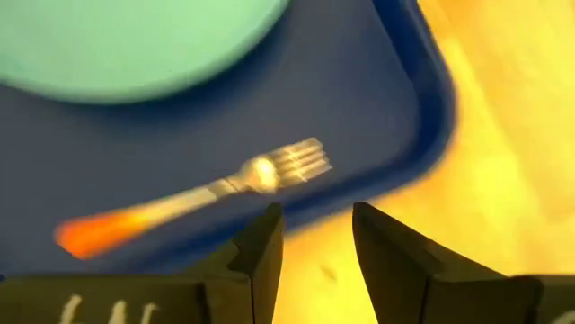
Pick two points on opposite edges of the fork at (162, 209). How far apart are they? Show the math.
Real span ≈ 18.4 cm
Edges: (61, 245), (325, 153)
Span in pixels = √((325 − 61)² + (245 − 153)²) = 280 px
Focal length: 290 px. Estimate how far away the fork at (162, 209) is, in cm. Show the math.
Distance from the camera = focal length × real span ÷ span in pixels = 290 × 18.4 ÷ 280 = 19.1 cm
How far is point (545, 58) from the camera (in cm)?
24.5
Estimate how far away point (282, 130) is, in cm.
21.0
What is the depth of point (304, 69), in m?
0.220
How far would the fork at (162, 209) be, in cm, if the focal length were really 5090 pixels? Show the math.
Distance from the camera = focal length × real span ÷ span in pixels = 5090 × 18.4 ÷ 280 = 334.5 cm
